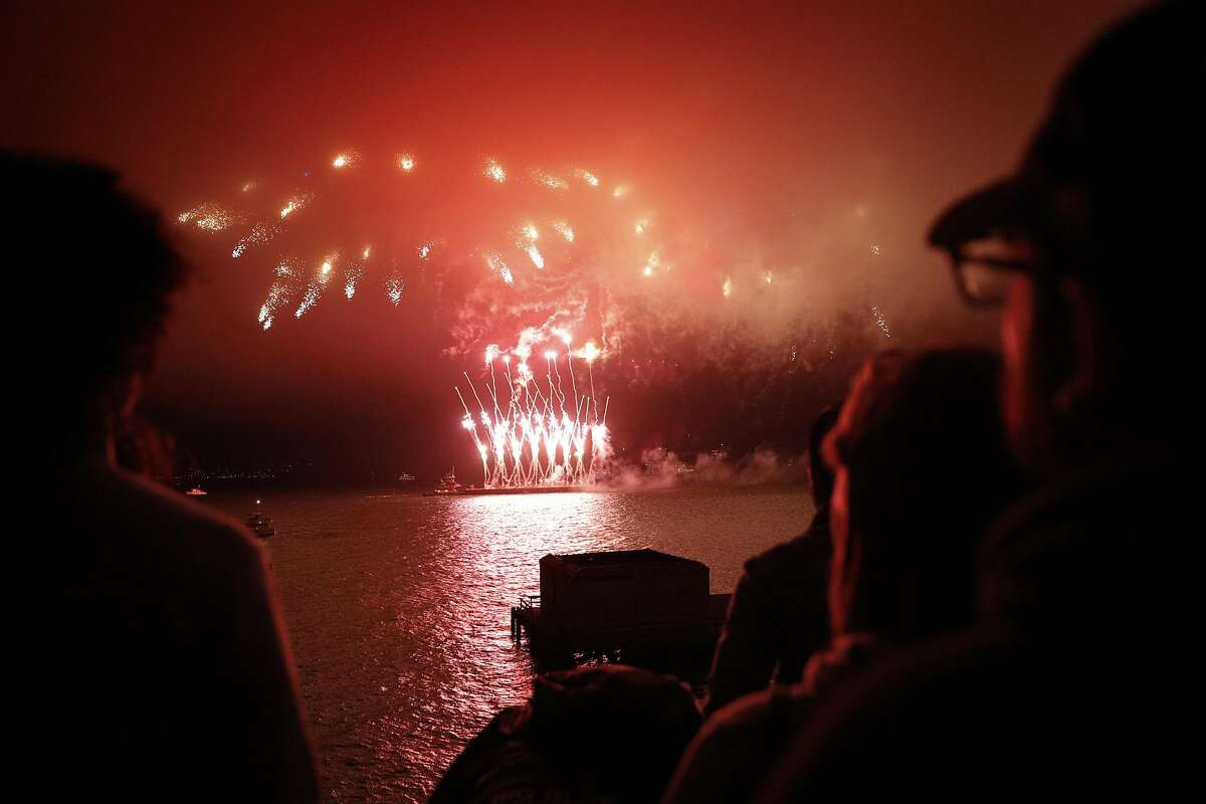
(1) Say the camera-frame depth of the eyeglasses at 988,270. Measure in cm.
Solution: 50.3 cm
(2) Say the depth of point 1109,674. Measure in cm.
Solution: 32.6 cm
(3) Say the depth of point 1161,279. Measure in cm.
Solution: 36.4 cm
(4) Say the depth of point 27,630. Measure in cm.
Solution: 60.2 cm
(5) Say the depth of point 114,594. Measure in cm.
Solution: 61.7 cm
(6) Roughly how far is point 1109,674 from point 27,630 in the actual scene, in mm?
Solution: 659 mm
